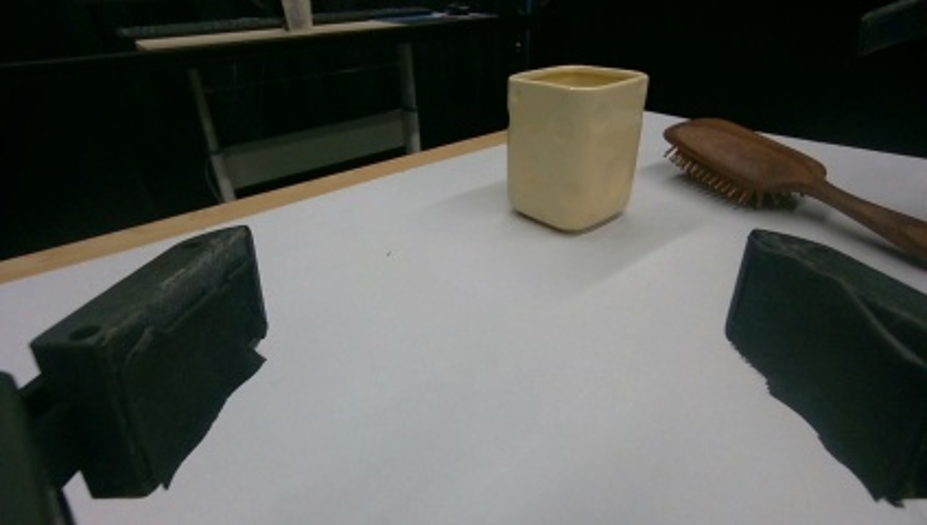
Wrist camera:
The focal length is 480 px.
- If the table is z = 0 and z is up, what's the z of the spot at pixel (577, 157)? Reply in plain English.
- Relative to the table, the height of the spot at pixel (577, 157) is 6.5 centimeters.
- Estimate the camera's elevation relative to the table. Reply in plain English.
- The lens's height over the table is 17.3 centimeters.
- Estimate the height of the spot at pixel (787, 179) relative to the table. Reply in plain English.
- Relative to the table, the height of the spot at pixel (787, 179) is 3.3 centimeters.
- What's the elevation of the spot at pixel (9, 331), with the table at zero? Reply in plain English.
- Relative to the table, the height of the spot at pixel (9, 331) is 0.0 centimeters.
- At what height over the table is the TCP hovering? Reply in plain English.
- The fingertips are 11.4 centimeters off the table.
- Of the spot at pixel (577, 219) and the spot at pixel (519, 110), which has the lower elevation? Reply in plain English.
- Of the spot at pixel (577, 219) and the spot at pixel (519, 110), the spot at pixel (577, 219) is lower.
